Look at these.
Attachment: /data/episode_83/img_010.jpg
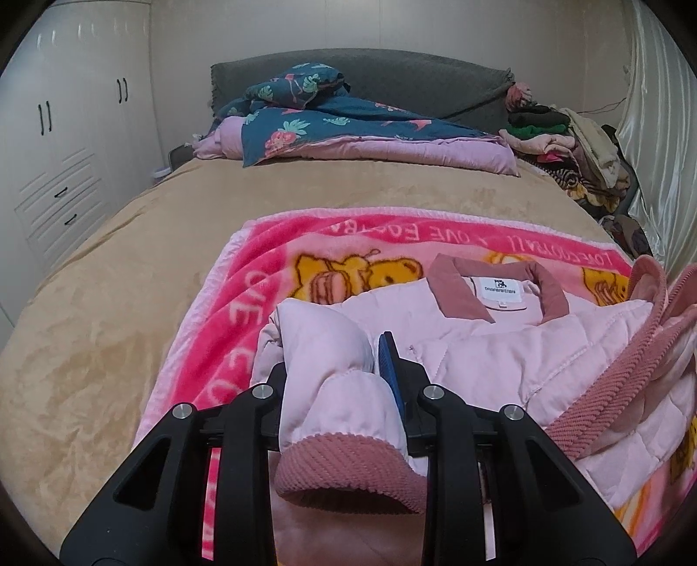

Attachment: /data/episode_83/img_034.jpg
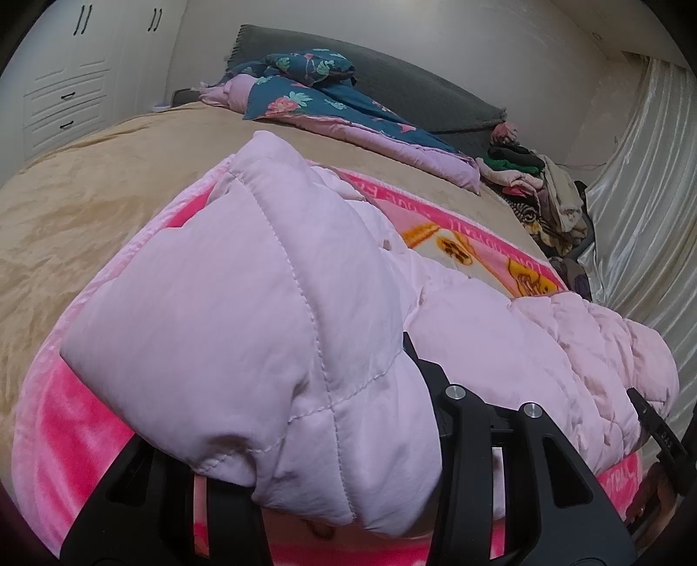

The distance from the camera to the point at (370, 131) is 107.5 centimetres.
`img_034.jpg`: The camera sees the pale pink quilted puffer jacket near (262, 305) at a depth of 5.4 centimetres.
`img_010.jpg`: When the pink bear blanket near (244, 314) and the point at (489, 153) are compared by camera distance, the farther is the point at (489, 153).
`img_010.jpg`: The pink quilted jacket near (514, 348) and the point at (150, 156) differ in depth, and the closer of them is the pink quilted jacket near (514, 348).
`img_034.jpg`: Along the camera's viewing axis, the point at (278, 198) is 6.4 centimetres out.
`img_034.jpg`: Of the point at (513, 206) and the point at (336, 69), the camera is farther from the point at (513, 206).
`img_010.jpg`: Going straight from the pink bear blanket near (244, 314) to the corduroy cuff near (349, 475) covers 31.5 centimetres.
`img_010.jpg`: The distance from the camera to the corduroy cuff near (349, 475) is 5.2 centimetres.
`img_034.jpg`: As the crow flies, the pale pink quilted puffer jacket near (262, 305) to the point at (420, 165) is 124.8 centimetres.
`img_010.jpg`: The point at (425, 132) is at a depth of 100.4 centimetres.
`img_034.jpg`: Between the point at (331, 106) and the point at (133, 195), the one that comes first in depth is the point at (133, 195).
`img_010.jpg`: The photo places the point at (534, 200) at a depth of 75.9 centimetres.
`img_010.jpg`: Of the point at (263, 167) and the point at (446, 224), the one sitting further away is the point at (263, 167).
